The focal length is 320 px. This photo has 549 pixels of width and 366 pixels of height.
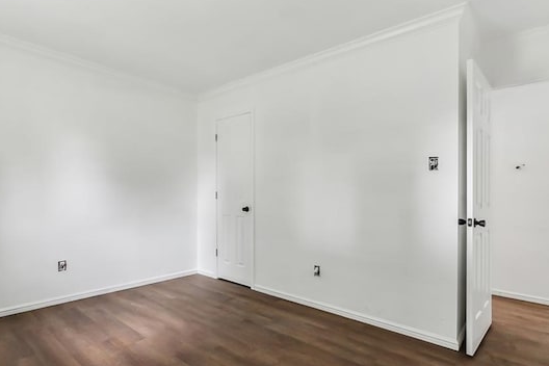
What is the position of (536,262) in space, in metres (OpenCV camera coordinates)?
(2.77, 0.85, 3.35)

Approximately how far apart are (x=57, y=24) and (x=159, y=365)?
2.93 metres

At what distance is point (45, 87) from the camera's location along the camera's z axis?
3.29 meters

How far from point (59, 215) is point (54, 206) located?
0.11 m

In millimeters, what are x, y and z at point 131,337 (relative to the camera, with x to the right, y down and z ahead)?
(-1182, 1277, 2572)

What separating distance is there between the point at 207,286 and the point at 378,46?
3.31 metres

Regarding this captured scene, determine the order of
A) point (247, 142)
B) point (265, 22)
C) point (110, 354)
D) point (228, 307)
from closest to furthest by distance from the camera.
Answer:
point (110, 354) < point (265, 22) < point (228, 307) < point (247, 142)

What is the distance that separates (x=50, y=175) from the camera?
329cm

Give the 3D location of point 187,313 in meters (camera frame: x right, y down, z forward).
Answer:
(-0.86, 1.29, 3.09)

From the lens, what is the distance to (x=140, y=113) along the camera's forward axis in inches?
160

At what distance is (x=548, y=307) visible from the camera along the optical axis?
3221mm

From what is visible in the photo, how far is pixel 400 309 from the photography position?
2.67 m

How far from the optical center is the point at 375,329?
2744 mm

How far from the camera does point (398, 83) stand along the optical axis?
2766mm

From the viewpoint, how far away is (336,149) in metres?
3.15

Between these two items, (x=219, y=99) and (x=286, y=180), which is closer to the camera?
(x=286, y=180)

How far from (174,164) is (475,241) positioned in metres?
3.63

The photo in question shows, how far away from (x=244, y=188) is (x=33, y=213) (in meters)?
2.24

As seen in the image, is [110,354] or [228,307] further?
[228,307]

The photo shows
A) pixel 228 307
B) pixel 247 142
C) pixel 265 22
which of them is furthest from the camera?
pixel 247 142

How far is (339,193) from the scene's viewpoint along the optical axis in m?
3.10

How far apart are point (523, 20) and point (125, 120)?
13.9ft
